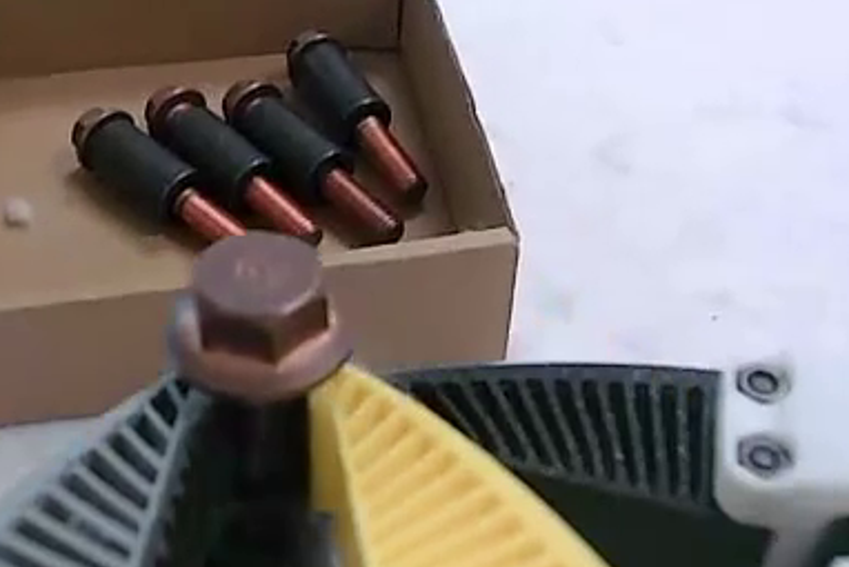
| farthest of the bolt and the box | the box |
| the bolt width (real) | 0.021 m |
